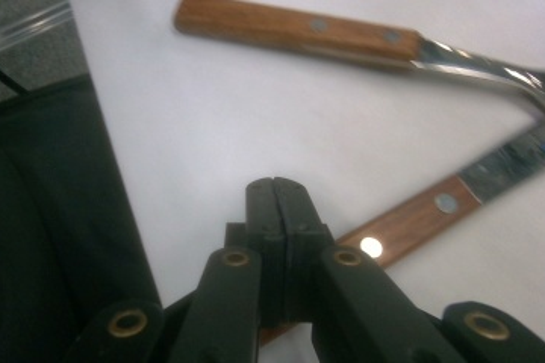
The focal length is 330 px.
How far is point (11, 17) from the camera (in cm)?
108.7
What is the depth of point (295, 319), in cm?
7.8
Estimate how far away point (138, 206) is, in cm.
12.1
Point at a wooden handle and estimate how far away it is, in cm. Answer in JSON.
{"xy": [412, 223], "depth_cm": 10.6}
